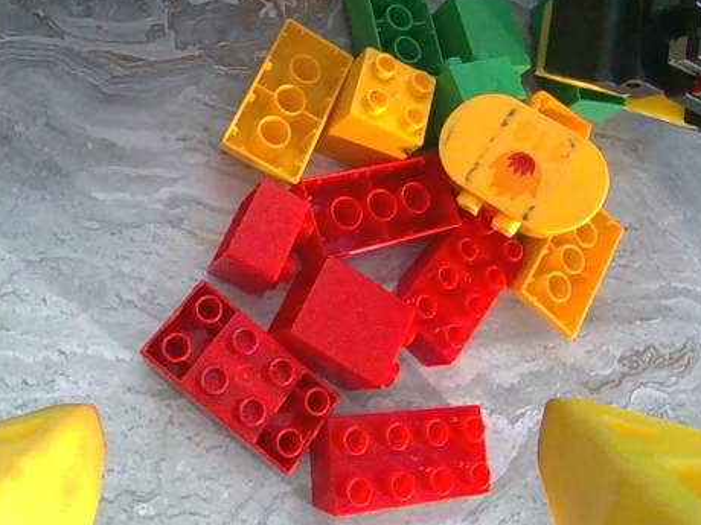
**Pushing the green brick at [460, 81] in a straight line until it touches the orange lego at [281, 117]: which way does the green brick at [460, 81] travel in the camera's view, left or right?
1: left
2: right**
1

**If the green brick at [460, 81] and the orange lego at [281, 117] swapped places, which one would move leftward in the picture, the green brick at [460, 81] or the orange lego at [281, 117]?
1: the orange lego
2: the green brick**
2

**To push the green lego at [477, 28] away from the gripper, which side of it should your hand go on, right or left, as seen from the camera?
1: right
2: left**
2

